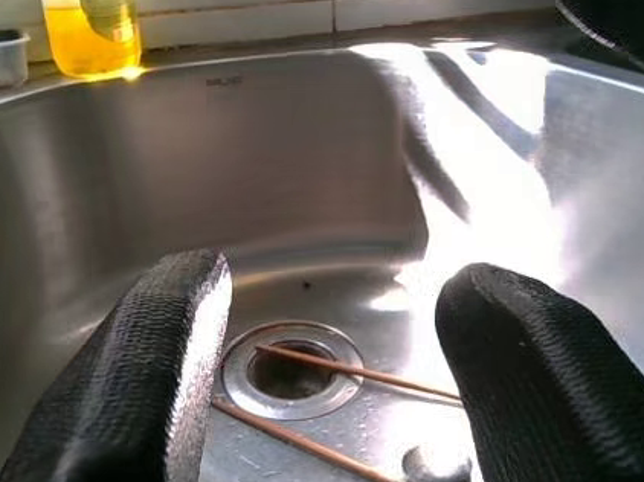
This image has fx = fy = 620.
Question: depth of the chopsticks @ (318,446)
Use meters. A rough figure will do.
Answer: 0.41 m

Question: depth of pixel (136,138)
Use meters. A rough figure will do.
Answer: 0.49 m

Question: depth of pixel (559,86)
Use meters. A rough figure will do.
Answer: 0.45 m

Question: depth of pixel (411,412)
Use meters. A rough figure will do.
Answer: 0.43 m

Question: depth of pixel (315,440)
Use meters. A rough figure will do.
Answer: 0.41 m

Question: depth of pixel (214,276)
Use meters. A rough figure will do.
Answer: 0.09 m

